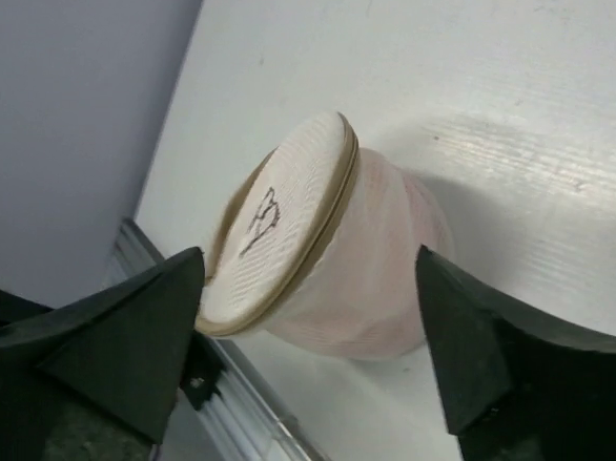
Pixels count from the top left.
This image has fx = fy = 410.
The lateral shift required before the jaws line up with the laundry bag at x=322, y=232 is 5 millimetres right.
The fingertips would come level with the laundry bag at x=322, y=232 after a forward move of 31 millimetres.
